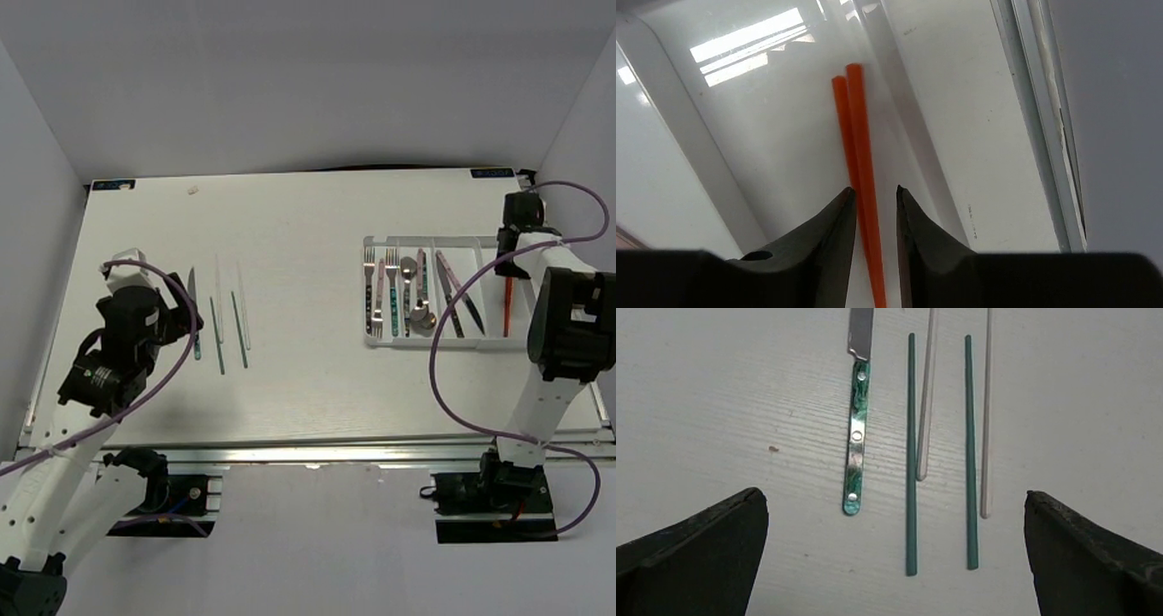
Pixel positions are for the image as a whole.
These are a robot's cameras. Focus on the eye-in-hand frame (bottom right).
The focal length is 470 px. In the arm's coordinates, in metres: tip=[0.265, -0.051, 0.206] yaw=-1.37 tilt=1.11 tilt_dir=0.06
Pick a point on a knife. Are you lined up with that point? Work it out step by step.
Knife: pixel (858, 386)
Spot straight below the gripper: (830, 526)
Gap right in the image: about 0.016 m
Gap up in the image: about 0.104 m
Image right, in the arm's axes = (cos(yaw), sin(yaw)) = (cos(-1.37), sin(-1.37)) = (0.199, -0.980)
Image up, in the arm's axes = (-sin(yaw), cos(yaw)) = (0.980, 0.199)
Move = gap right * image right + gap up * image up = 0.016 * (0.199, -0.980) + 0.104 * (0.980, 0.199) = (0.105, 0.005) m
New position = tip + move = (0.265, -0.051) + (0.105, 0.005) = (0.370, -0.046) m
Length of the move = sqrt(0.105^2 + 0.005^2) = 0.105 m
Lined up (within 0.02 m)? 0.105 >= 0.02, so no
